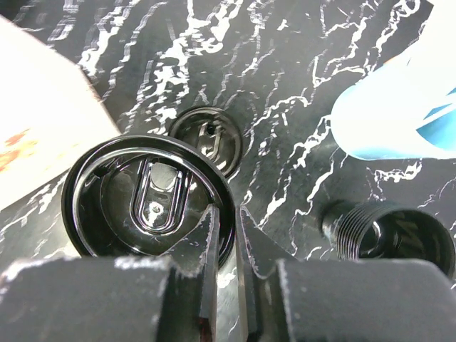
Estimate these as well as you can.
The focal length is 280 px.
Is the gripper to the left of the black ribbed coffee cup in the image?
Yes.

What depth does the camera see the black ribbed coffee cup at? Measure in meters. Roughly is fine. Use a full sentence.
As far as I can tell, the black ribbed coffee cup is 0.33 meters from the camera.

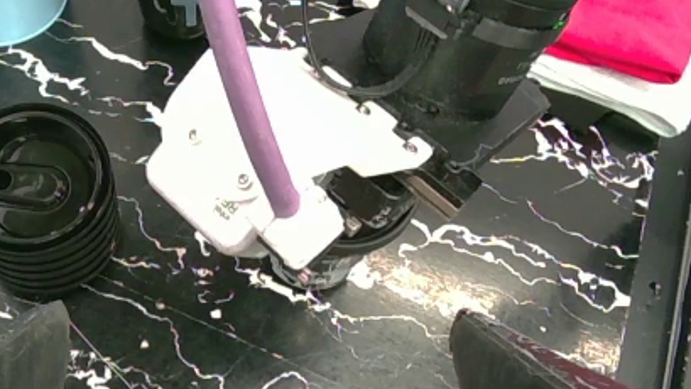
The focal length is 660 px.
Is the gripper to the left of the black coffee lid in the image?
No.

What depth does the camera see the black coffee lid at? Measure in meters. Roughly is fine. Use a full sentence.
As far as I can tell, the black coffee lid is 0.38 meters from the camera.

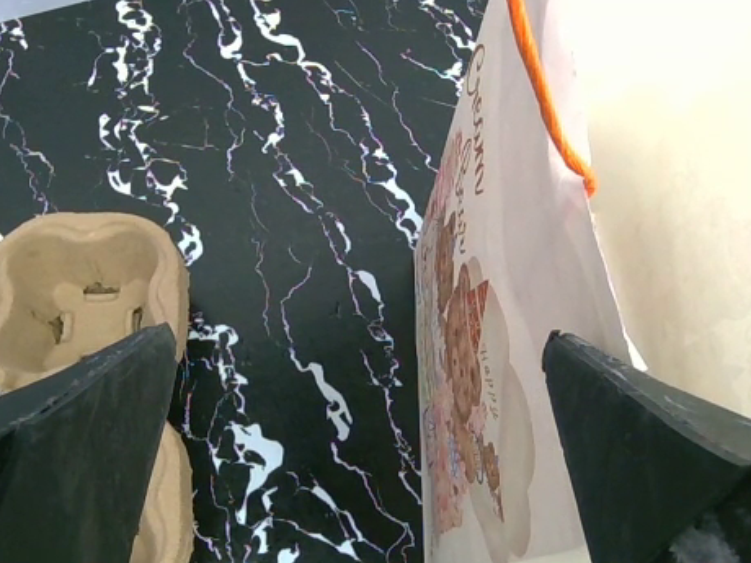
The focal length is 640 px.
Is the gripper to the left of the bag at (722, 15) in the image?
Yes.

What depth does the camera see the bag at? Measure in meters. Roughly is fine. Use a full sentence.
As far as I can tell, the bag is 0.25 meters from the camera.

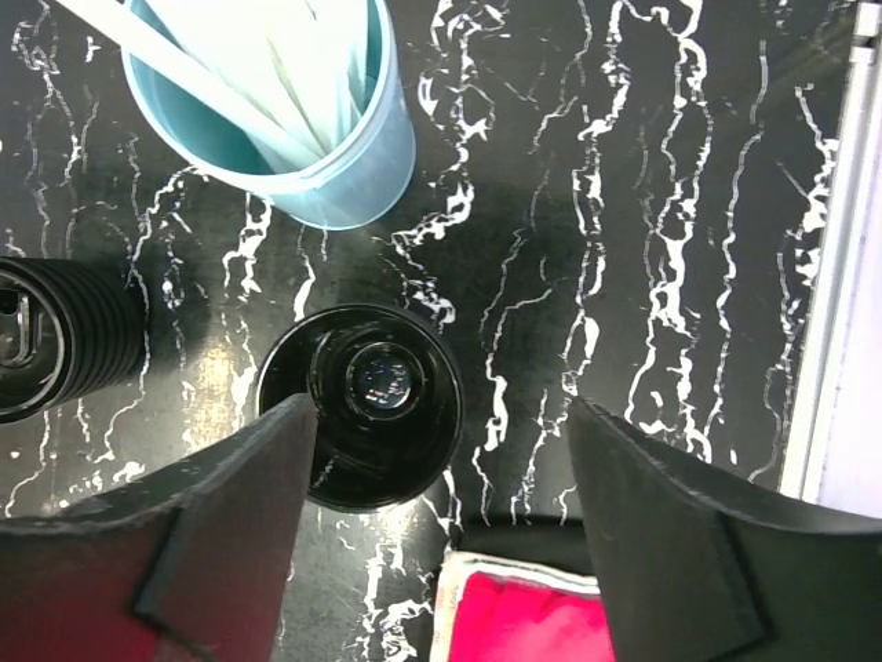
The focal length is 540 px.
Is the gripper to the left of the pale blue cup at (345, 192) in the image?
No.

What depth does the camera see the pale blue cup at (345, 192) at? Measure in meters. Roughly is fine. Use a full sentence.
As far as I can tell, the pale blue cup at (345, 192) is 0.26 meters from the camera.

